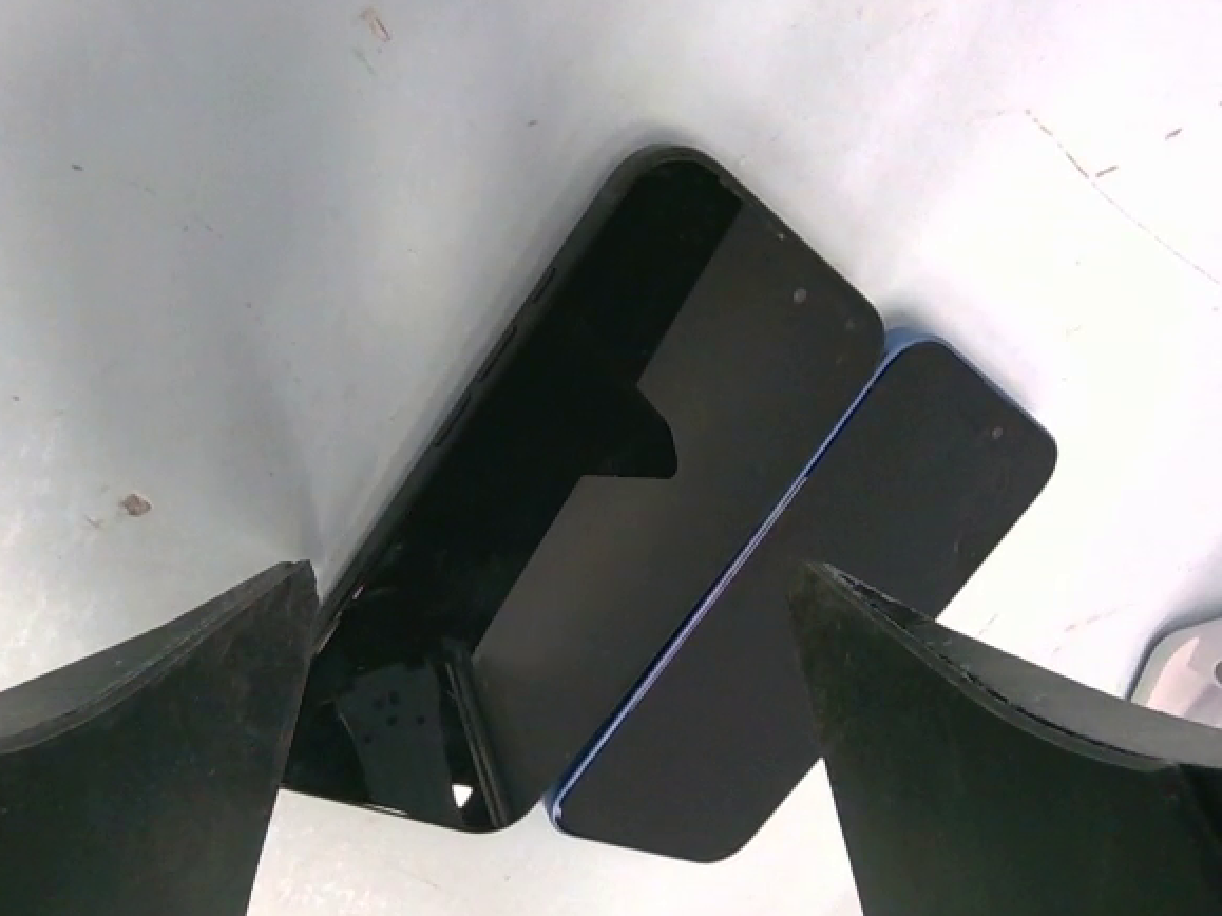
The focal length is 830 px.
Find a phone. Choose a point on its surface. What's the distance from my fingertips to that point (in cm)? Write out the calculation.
Where the fingertips would meet: pixel (549, 576), depth: about 14.9 cm
Phone: pixel (933, 467), depth: about 19.2 cm
Forward = object depth - fingertip depth = 19.2 - 14.9 = 4.3 cm
Right of the fingertips: about 9.0 cm
Down from the fingertips: about -2.0 cm
Distance = sqrt(forward^2 + right^2 + down^2) = sqrt(4.3^2 + 9.0^2 + (-2.0)^2) = 10.2 cm
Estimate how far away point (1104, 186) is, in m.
0.187
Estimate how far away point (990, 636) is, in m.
0.249
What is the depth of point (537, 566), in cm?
16.7
